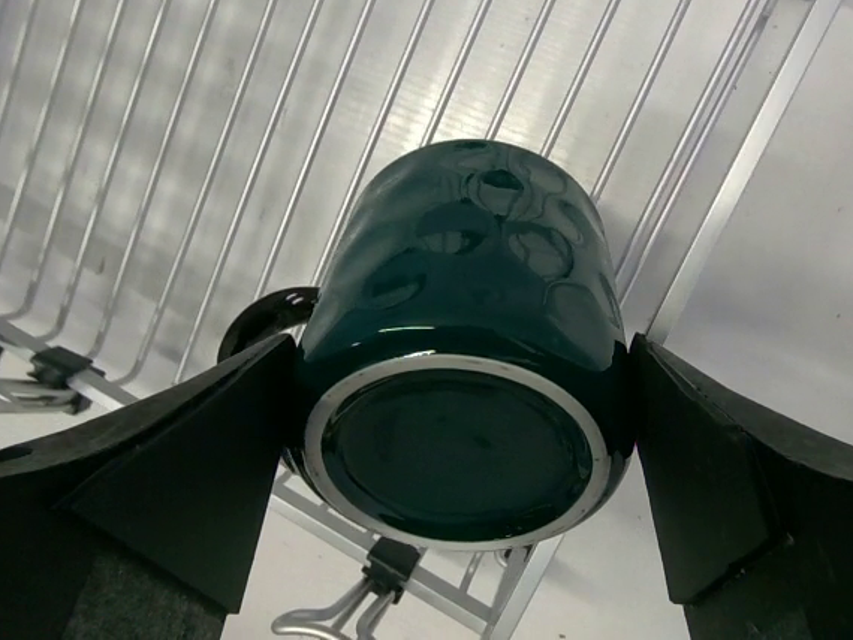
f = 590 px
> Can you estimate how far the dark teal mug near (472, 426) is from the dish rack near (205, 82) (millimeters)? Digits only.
274
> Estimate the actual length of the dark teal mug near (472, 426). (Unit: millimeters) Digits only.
107
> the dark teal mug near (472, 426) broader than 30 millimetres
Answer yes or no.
yes
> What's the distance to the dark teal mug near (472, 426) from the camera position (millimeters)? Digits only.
122
